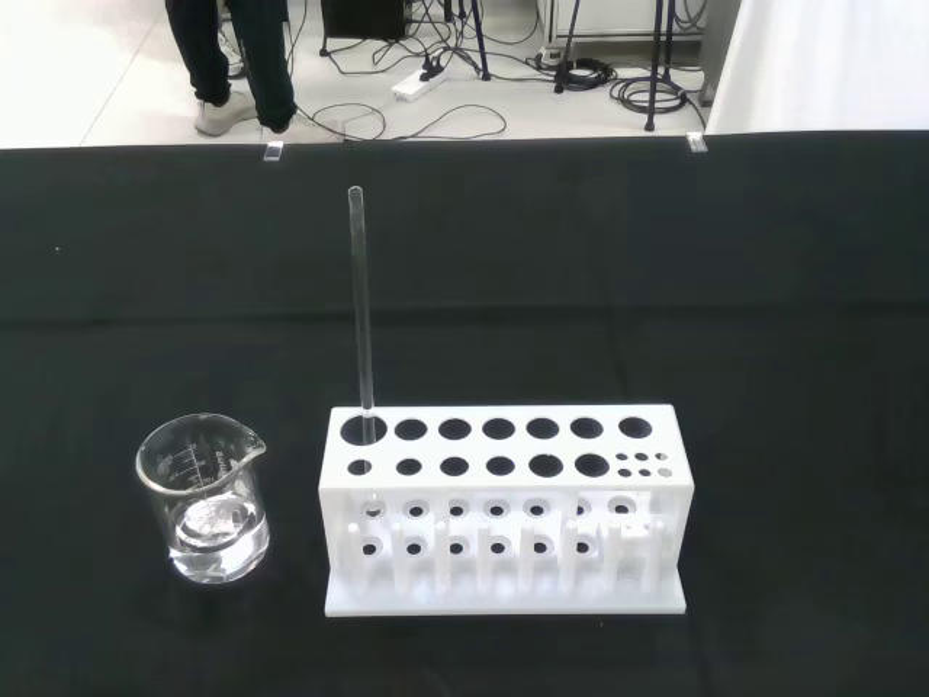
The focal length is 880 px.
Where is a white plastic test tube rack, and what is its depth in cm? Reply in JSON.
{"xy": [479, 508], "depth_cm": 55.1}
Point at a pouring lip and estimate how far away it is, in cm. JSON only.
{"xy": [259, 449], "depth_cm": 55.3}
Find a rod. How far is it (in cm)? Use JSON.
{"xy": [356, 196], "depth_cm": 49.8}
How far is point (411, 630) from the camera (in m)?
0.563
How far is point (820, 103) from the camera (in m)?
1.803
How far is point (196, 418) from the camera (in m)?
0.571
